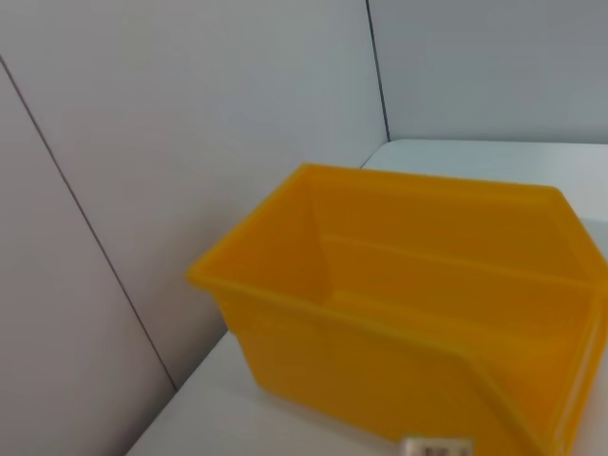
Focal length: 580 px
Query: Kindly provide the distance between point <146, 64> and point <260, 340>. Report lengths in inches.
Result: 8.1 inches or so.
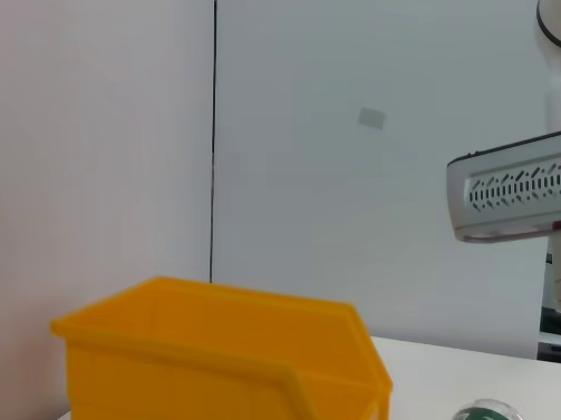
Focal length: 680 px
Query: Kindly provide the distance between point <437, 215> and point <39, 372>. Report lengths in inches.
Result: 18.2 inches or so.
